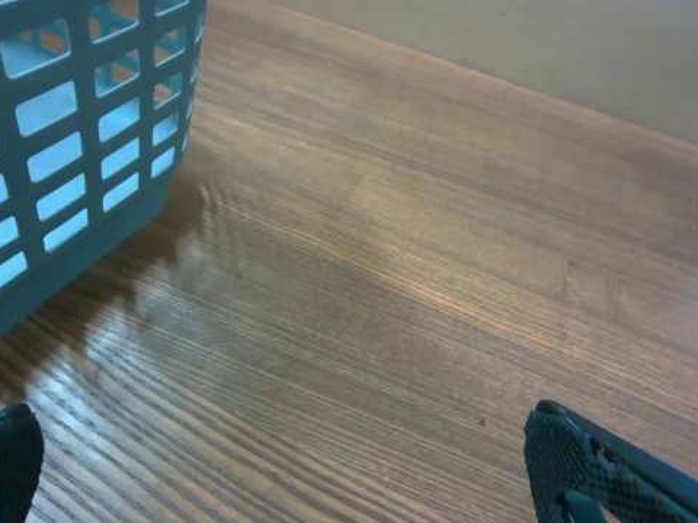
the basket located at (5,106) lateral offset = Left: 9.1cm.
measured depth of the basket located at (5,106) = 15.3cm.
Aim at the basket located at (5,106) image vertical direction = Up.
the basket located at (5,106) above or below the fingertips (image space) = Above.
